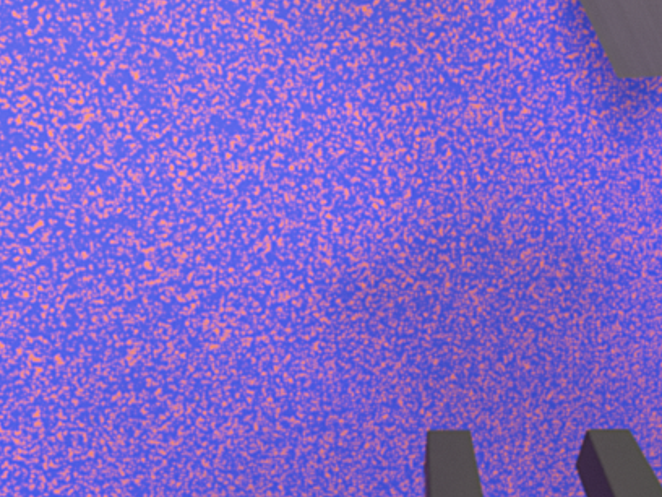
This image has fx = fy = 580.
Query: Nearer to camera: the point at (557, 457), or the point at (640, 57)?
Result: The point at (640, 57), by the look of it.
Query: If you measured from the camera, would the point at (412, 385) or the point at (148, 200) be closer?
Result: the point at (148, 200)
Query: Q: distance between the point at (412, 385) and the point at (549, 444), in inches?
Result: I get 2.9 inches.
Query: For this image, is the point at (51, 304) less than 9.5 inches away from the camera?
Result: yep
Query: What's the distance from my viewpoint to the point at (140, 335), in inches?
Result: Around 7.2 inches.
